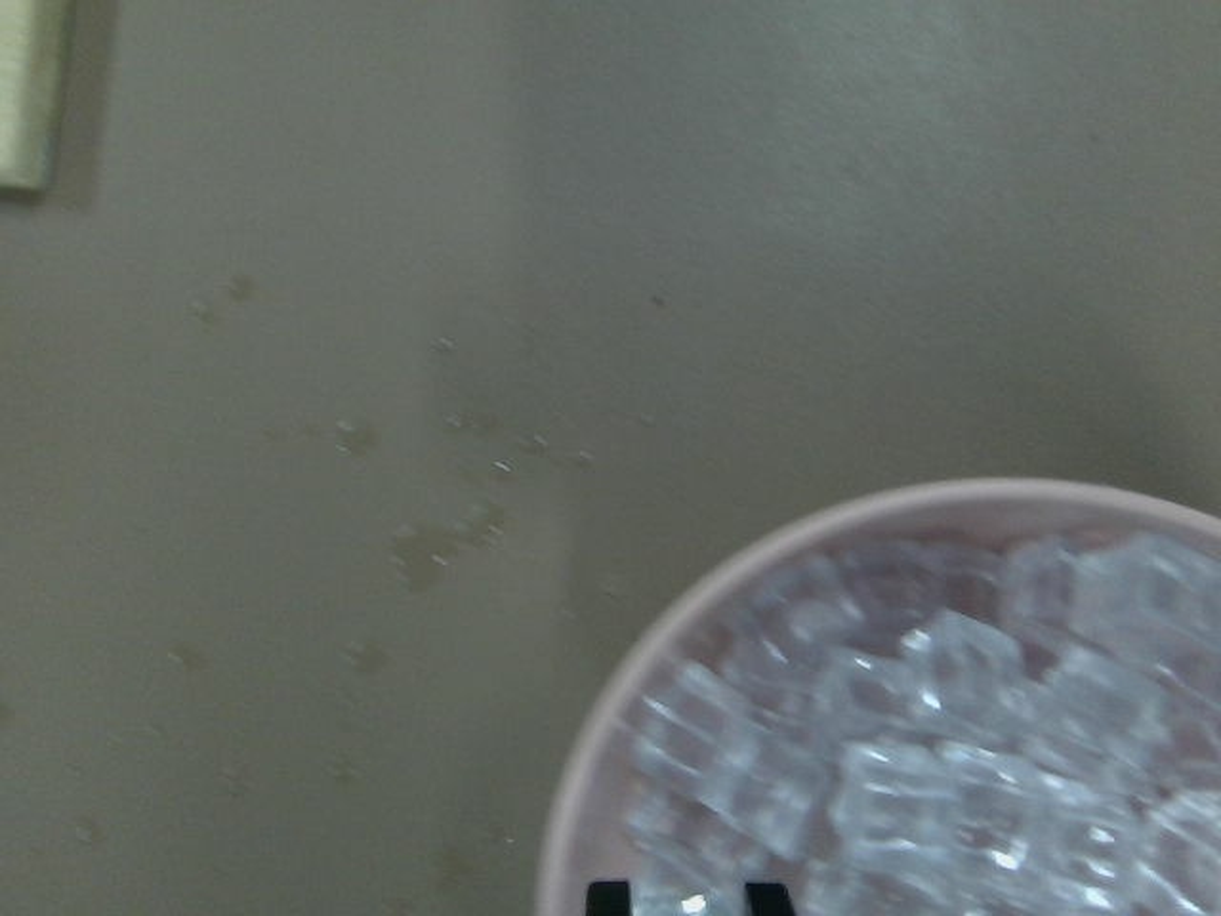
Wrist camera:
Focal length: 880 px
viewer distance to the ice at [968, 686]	214mm
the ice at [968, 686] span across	26mm
